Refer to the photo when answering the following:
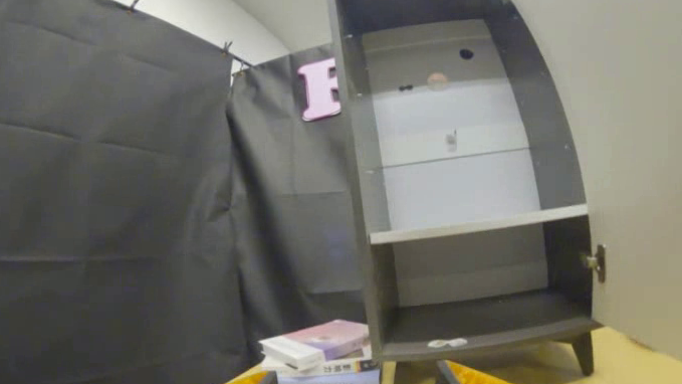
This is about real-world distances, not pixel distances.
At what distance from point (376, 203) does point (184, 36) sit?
1255 millimetres

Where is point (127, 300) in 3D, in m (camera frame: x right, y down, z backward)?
(-0.634, 0.356, -0.747)

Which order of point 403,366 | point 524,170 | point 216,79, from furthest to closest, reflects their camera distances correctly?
point 216,79 > point 524,170 > point 403,366

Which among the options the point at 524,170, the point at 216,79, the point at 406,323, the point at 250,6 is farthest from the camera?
the point at 250,6

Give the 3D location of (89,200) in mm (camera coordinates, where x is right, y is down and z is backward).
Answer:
(-721, 22, -717)

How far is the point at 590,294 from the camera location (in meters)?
0.381

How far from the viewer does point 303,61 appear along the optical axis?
134.0cm

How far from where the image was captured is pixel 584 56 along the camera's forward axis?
30.6 centimetres

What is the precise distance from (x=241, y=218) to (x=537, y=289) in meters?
1.009

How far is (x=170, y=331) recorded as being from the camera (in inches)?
32.61

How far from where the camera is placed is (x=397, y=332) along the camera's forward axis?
52.1cm

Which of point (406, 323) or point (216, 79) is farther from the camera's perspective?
point (216, 79)

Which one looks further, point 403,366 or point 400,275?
point 400,275

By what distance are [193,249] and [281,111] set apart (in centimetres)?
71.4

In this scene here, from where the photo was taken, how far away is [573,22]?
29.7 centimetres

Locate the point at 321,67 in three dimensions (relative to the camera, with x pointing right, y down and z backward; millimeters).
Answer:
(-84, -614, -1306)

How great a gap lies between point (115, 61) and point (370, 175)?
1009 millimetres

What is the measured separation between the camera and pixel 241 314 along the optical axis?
3.474 feet

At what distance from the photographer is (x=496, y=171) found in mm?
679

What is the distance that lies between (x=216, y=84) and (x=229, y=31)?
1.089 meters

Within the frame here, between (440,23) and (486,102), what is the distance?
31.4 centimetres

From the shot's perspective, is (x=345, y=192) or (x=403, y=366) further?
(x=345, y=192)

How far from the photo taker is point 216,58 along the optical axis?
1.342m
